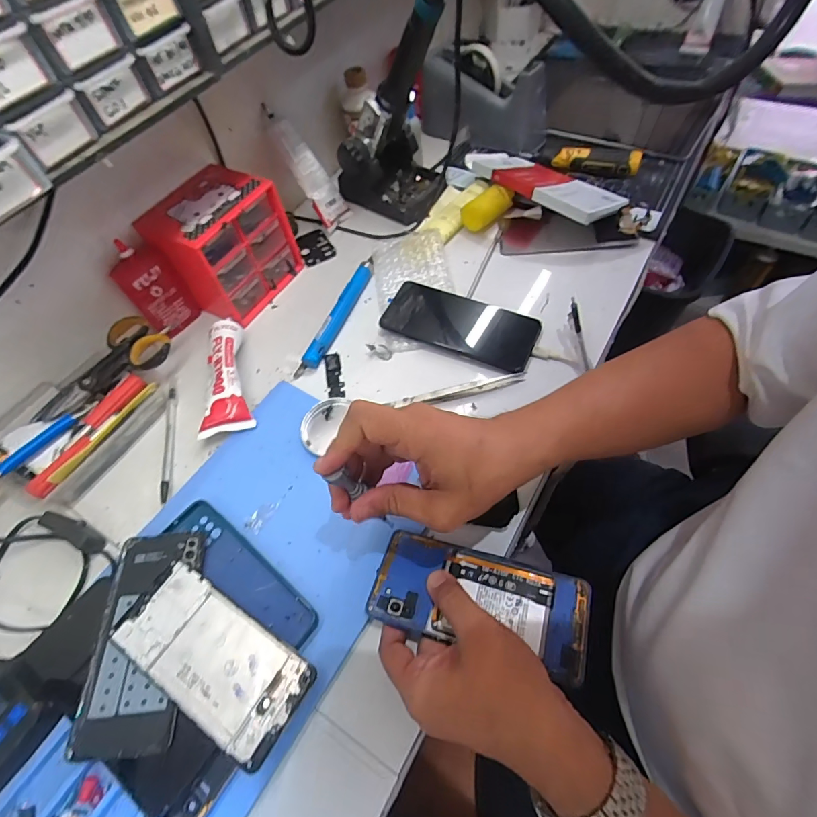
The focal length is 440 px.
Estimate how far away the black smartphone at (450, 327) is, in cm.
49.7
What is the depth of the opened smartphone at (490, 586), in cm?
33.7
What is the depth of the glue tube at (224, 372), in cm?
47.8
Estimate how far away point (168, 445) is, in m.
0.45
